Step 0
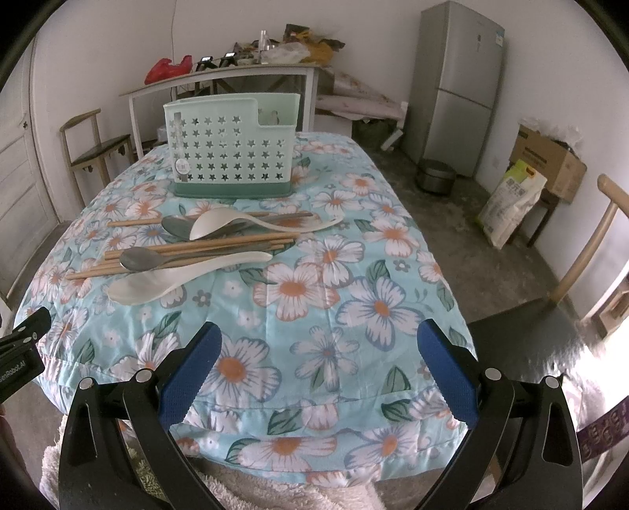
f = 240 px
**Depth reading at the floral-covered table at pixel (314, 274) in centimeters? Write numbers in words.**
Twenty-two centimetres.

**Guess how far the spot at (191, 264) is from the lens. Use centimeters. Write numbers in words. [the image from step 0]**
Twenty-one centimetres.

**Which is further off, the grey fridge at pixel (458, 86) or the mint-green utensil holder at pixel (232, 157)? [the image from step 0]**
The grey fridge.

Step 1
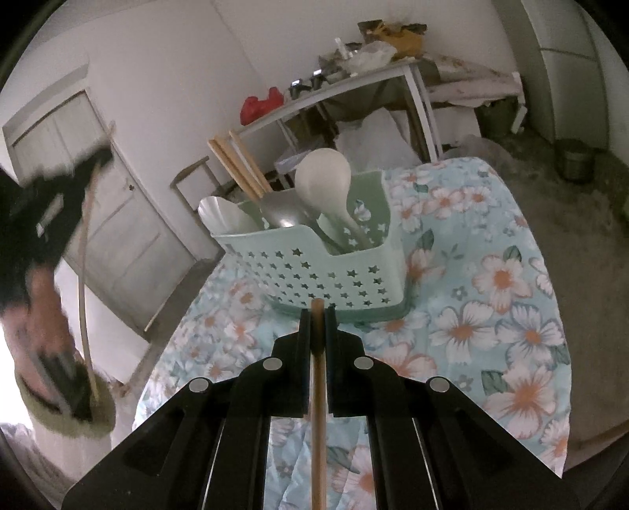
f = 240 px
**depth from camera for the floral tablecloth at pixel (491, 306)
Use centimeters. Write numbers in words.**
Eighteen centimetres.

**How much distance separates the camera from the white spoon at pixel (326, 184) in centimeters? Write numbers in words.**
Twenty centimetres.

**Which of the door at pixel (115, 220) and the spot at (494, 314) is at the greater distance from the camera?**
The door at pixel (115, 220).

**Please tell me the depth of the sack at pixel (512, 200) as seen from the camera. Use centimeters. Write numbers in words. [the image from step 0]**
Ninety-nine centimetres.

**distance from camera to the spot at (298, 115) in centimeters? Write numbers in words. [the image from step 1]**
One hundred seventy-three centimetres.

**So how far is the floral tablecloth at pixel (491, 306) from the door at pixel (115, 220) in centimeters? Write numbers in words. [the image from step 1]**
Two hundred five centimetres.

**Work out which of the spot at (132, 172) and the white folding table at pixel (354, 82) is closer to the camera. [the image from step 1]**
The white folding table at pixel (354, 82).

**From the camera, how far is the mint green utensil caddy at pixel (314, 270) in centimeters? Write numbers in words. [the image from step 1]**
Twenty-one centimetres.

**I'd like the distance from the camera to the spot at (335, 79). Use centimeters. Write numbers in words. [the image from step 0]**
One hundred sixty-seven centimetres.

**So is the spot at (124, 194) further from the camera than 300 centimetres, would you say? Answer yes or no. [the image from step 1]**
No.

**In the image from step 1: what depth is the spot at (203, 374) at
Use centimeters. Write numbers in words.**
Twenty-seven centimetres.

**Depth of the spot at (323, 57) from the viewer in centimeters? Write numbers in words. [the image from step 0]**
One hundred thirty-eight centimetres.

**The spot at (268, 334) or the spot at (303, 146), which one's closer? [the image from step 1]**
The spot at (268, 334).

